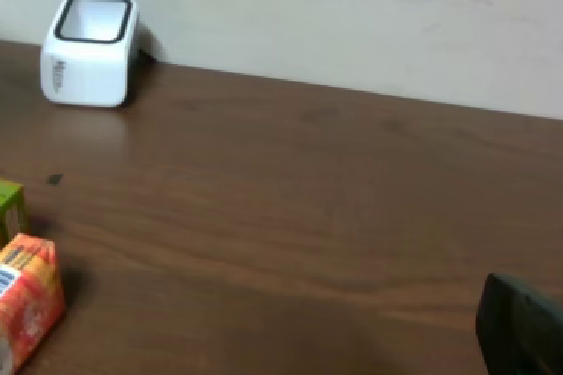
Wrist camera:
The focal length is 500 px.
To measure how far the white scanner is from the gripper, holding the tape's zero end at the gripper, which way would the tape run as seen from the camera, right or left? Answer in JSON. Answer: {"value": "left"}
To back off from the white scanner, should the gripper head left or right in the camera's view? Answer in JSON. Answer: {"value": "right"}
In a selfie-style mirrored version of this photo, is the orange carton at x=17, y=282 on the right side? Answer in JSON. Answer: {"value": "yes"}
